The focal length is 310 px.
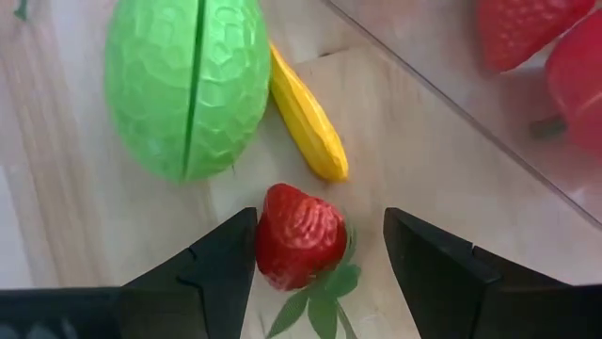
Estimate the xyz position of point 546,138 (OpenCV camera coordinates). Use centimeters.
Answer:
(9.7, -1.2, 11.9)

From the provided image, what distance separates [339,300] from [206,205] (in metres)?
0.060

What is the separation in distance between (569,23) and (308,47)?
0.084m

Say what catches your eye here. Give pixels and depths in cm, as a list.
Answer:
- lime-green fruit [188, 85]: 7.7 cm
- red strawberry [300, 247]: 9.2 cm

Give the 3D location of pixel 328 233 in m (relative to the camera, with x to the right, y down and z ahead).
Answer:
(0.009, 0.020, 0.095)

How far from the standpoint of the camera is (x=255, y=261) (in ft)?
0.324

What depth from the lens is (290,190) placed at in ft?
0.335

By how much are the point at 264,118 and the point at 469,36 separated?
90mm

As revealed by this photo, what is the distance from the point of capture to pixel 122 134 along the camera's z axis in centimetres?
8.9

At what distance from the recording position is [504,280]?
0.061 meters

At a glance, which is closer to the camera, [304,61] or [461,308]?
[461,308]

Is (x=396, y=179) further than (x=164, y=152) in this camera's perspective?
Yes

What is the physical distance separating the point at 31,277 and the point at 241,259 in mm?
92

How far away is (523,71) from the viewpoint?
122 millimetres

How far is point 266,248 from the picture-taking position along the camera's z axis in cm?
9.5

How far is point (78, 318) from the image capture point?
3.5cm

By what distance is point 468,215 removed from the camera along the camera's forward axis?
0.116 metres
